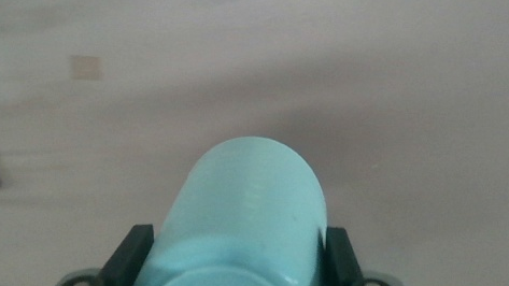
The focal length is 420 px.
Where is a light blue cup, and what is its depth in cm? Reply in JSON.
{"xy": [229, 281], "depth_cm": 11.1}
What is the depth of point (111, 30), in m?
0.395
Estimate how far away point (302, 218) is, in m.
0.144
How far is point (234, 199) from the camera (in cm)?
13.8
